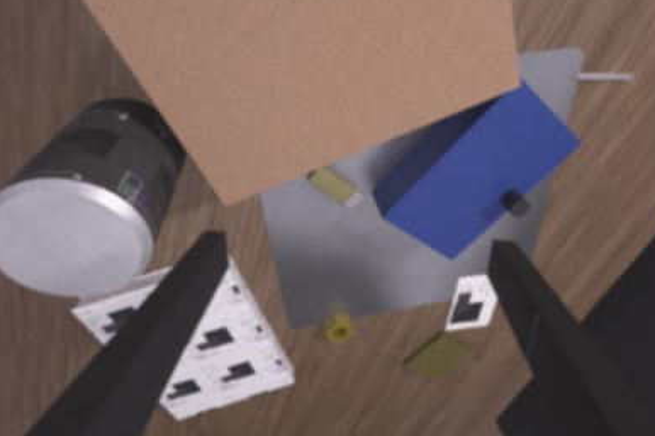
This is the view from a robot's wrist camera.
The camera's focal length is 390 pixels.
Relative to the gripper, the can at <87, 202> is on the left.
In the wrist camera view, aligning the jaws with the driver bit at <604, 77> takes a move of 20 cm right and 4 cm up.
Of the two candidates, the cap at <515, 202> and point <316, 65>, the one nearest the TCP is point <316, 65>.
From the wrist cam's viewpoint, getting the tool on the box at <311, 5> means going up.
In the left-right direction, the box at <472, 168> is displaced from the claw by 9 cm right.
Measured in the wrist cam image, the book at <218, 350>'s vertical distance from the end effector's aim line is 22 cm down.
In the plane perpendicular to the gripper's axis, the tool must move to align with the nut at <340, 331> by 2 cm left and 23 cm down.
